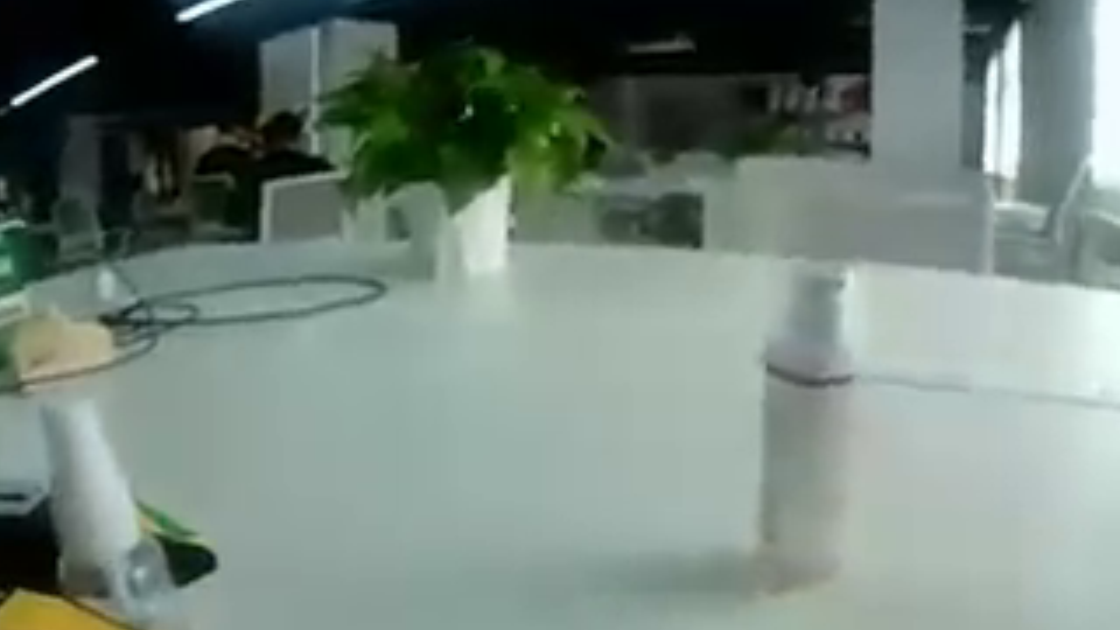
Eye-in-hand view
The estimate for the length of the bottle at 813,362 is twelve centimetres.
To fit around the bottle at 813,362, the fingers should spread three centimetres.
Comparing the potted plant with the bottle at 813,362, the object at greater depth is the potted plant.
